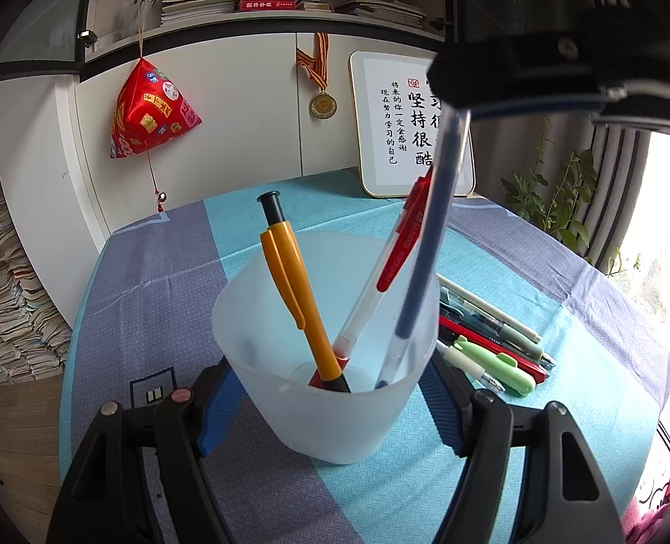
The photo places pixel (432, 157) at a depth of 363 millimeters.
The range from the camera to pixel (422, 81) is 333 millimeters.
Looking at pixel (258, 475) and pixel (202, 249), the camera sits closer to pixel (258, 475).
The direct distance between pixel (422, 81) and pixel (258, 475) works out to 494 millimeters.
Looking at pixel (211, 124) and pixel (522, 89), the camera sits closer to pixel (522, 89).
